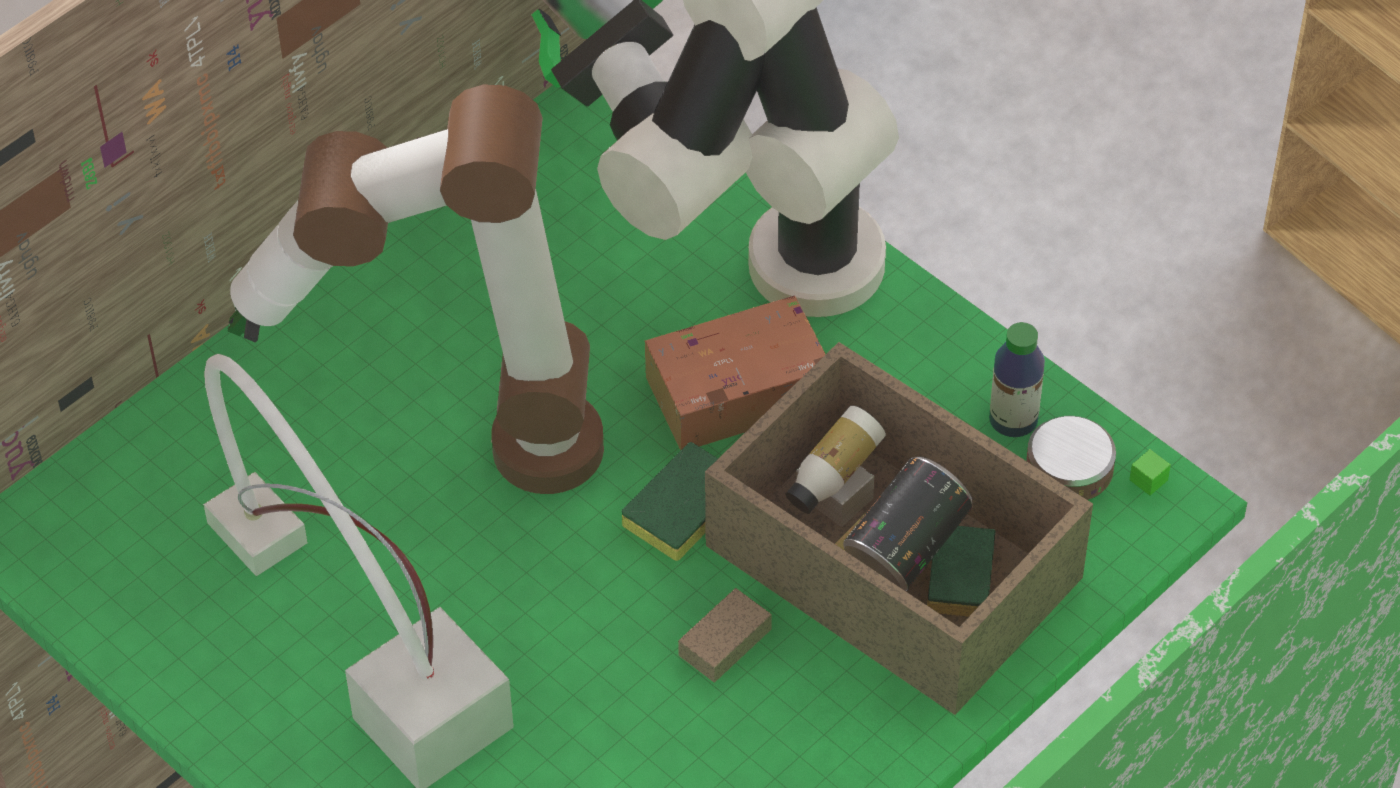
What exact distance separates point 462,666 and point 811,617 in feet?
1.142

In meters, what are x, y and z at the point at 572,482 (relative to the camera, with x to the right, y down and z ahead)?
(-0.123, 0.086, 3.362)

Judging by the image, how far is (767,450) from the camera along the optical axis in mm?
3297

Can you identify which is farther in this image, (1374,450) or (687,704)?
(687,704)

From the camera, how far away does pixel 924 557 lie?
3206 mm

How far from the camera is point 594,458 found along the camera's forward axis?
336.4 cm

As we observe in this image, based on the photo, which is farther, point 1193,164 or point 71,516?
point 1193,164

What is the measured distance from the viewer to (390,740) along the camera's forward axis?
3154mm

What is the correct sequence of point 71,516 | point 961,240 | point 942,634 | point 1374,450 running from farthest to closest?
point 961,240
point 71,516
point 942,634
point 1374,450

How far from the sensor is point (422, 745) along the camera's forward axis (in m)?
3.113

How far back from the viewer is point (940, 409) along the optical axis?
10.762 feet

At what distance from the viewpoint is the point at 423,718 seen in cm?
311.6

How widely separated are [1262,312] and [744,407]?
152.2 centimetres

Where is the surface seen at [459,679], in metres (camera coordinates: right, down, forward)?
(-0.217, 0.258, 3.141)

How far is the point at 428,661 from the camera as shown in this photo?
312.7cm

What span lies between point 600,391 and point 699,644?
33.4cm

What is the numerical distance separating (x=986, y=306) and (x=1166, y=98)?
0.469 meters
